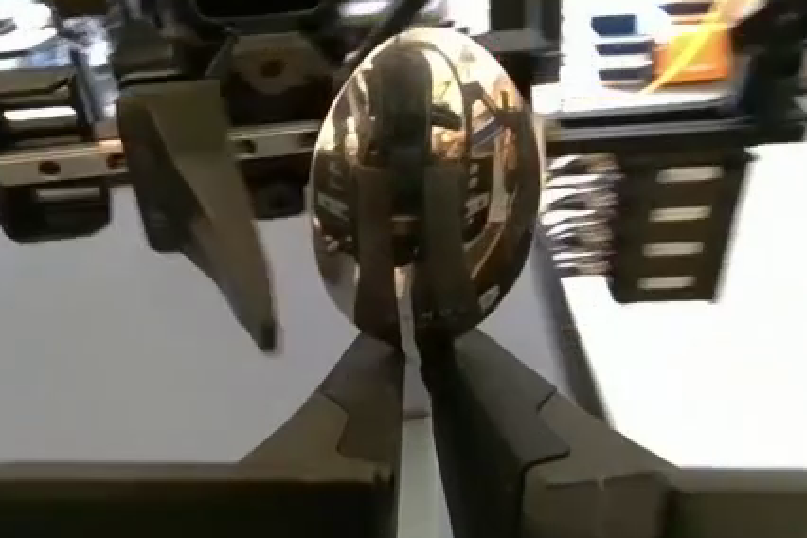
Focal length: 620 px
Edge to edge, how wide is the shiny silver spoon, in metres? Answer in JSON.
=> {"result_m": 0.036}
Where along the depth axis is the shiny silver spoon, counting from the camera, in metres? Answer in JSON.
=> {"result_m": 0.087}
